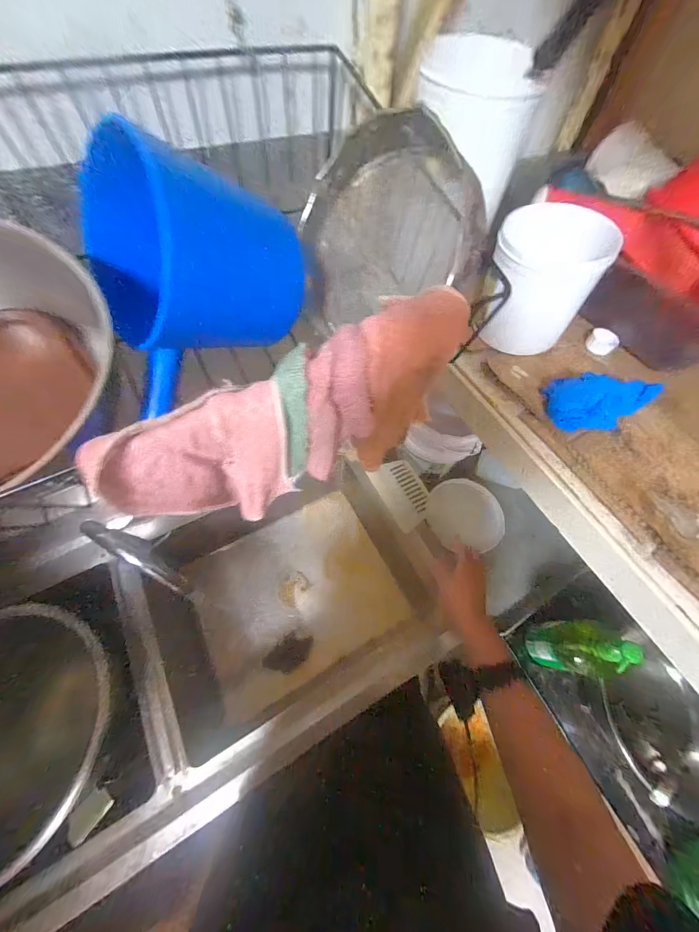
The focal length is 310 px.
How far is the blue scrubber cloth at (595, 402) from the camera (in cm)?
35.7
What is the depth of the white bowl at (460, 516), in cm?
83.4
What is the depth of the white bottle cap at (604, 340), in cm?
41.9
